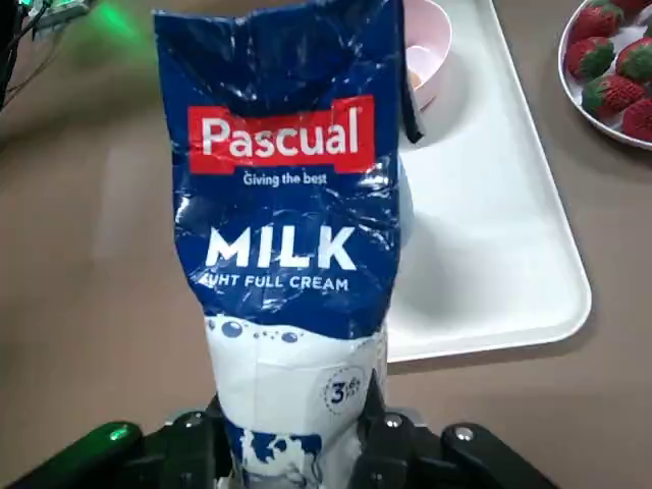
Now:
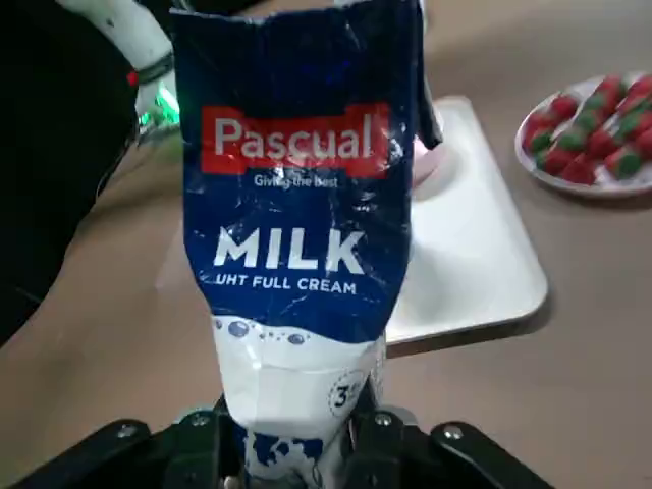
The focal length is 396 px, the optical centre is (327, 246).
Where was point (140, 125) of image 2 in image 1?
[24, 8]
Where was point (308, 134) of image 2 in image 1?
moved
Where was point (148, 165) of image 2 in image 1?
[52, 73]
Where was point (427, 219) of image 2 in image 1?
[426, 173]
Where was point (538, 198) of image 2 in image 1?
[580, 148]
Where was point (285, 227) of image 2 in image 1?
moved
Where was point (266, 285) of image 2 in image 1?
moved
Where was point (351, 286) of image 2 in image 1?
moved
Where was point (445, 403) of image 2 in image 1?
hidden
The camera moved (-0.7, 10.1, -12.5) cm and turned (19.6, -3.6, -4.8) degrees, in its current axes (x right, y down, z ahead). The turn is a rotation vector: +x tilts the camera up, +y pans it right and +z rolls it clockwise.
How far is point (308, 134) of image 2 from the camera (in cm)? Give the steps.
Same point in image 1: it moved, so can't triangulate
Depth by eye ≈ 10.0 cm
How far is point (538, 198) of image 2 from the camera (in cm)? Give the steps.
Same point in image 1: (580, 148)
Lens distortion: small
Corrected for the turn = (580, 148) rotated by (-19.6, 3.6, 4.8) degrees = (614, 307)
Parallax in y = 307 - 198 = 109 px
Pixels from centre = 307 - 246 = 61 px
Depth = (focal length · move down - pixels from centre · move ahead) / parallax = (396 · 10.1 - 61 · (-12.5)) / 109 = (3999.6 - (-762.5)) / 109 = 4762.1 / 109 = 43.7 cm
